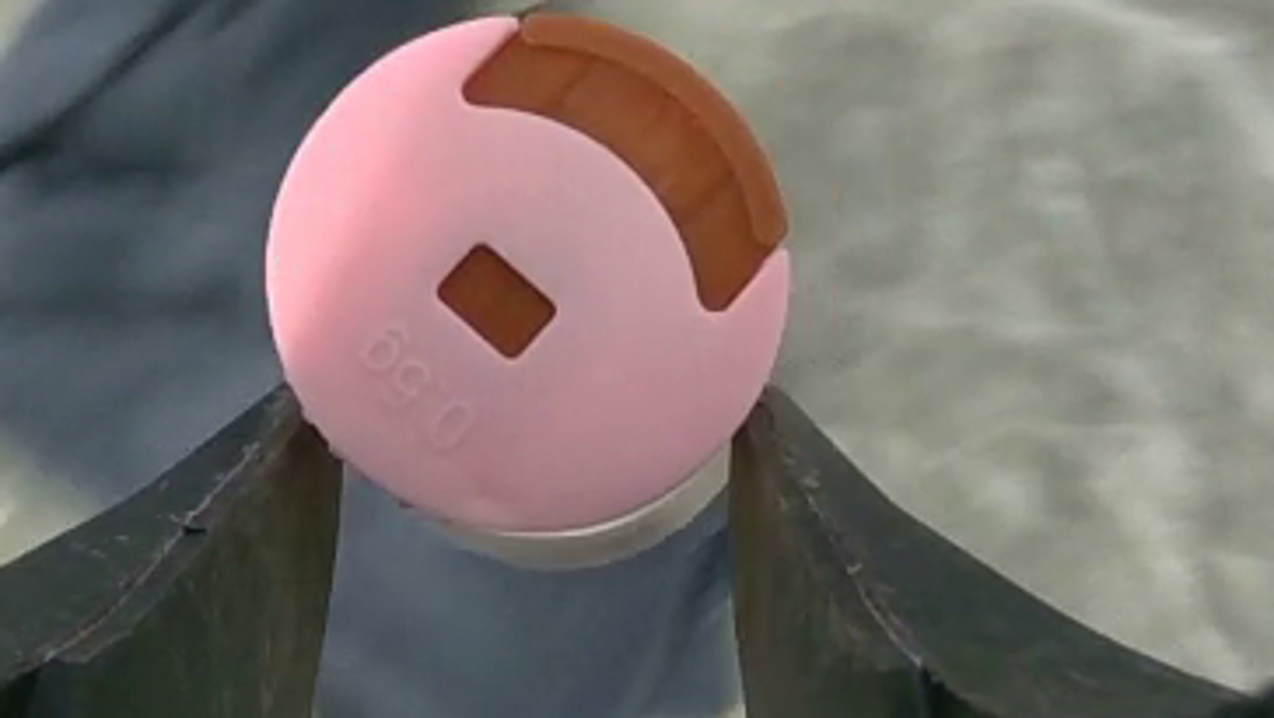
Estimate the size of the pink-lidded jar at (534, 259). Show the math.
True size ≈ 4.6 cm
Edge pixels: (424, 514), (633, 32)
Size in the image = sqrt((633 - 424)^2 + (514 - 32)^2) = 525 px
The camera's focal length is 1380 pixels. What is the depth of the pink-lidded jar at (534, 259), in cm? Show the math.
Depth = focal length * true size / size in the image = 1380 * 4.6 / 525 = 12.1 cm
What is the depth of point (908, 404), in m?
0.320
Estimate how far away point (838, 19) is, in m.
0.347
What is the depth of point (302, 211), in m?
0.121
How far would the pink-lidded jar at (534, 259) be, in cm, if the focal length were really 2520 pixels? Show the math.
Depth = focal length * true size / size in the image = 2520 * 4.6 / 525 = 22.1 cm
